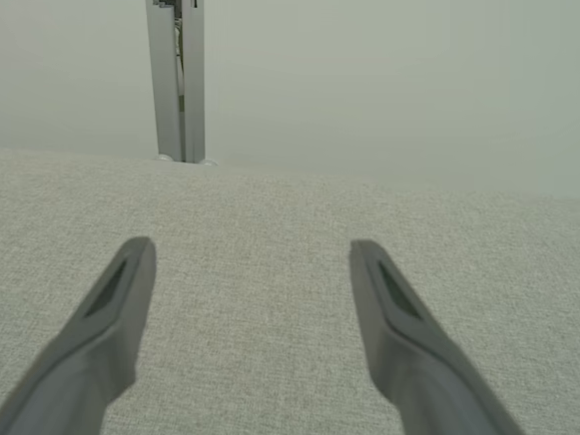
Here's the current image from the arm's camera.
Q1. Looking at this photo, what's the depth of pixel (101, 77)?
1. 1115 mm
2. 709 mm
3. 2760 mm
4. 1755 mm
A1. 2

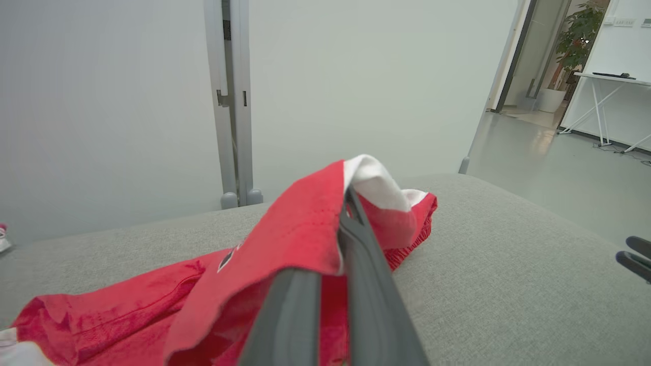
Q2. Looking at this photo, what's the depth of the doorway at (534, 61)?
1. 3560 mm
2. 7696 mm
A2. 1

